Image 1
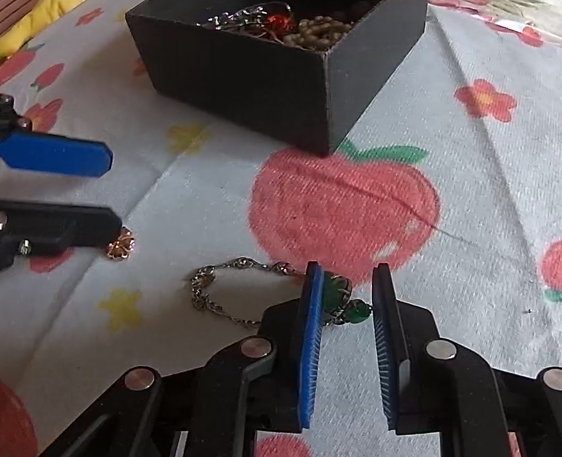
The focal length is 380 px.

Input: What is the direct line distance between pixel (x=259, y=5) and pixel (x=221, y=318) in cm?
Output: about 20.4 cm
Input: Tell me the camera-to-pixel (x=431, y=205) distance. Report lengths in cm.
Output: about 14.9 cm
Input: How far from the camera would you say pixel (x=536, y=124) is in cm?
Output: about 16.2 cm
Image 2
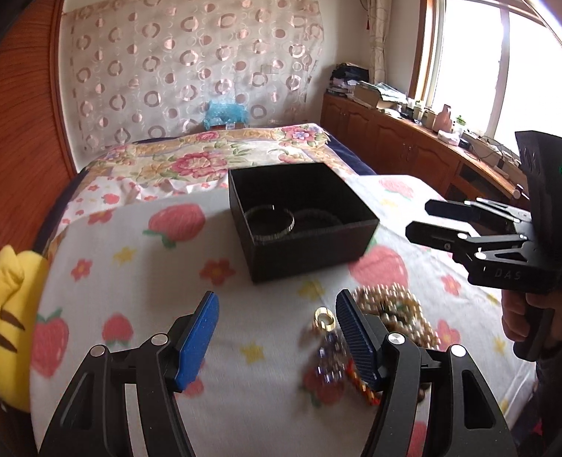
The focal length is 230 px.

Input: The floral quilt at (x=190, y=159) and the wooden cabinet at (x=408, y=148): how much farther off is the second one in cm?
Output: about 27.0 cm
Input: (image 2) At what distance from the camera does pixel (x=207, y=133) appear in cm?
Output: about 125.9 cm
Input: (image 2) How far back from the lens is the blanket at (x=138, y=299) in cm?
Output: about 17.9 cm
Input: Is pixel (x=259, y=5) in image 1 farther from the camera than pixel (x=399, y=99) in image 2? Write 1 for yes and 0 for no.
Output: 0
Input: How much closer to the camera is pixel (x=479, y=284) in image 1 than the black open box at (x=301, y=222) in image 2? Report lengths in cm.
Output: 14.5 cm
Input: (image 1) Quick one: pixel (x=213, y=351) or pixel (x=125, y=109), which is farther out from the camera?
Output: pixel (x=125, y=109)
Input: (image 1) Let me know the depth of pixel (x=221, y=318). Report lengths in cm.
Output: about 13.9 cm
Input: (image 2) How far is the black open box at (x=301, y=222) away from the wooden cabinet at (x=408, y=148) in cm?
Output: about 142.9 cm
